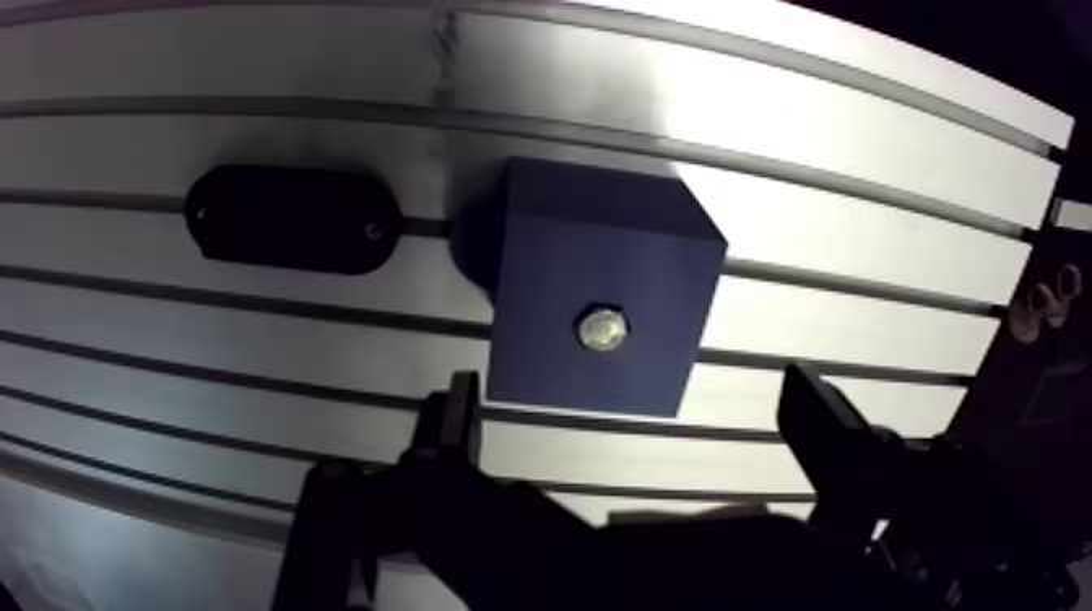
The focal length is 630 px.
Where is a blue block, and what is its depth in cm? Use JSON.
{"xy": [616, 244], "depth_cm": 20.1}
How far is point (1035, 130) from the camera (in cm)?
23.5
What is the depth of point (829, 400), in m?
0.14
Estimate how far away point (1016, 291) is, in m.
1.31
